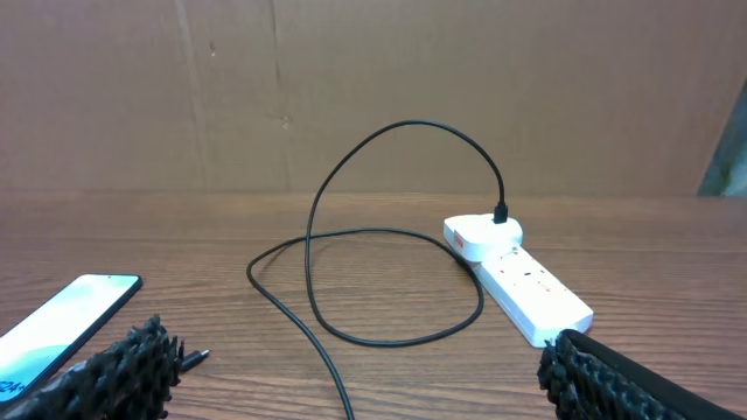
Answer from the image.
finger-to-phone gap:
15 inches
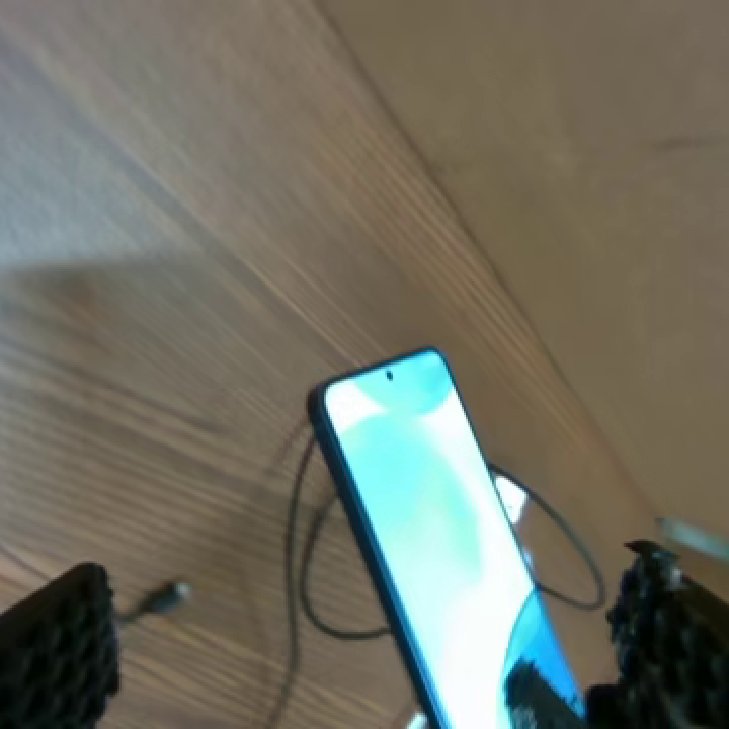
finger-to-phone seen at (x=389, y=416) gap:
5 inches
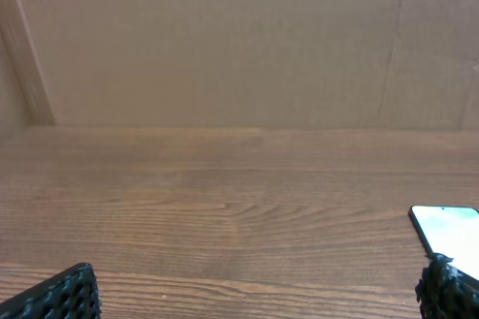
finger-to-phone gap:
13 inches
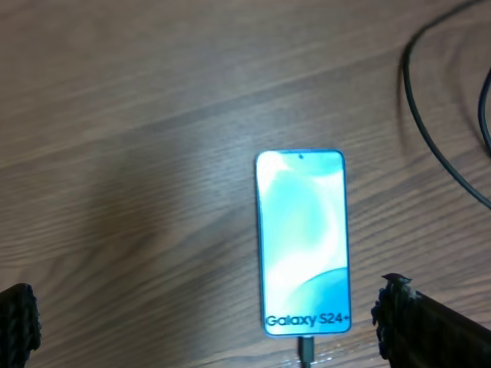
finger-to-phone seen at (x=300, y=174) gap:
8 inches
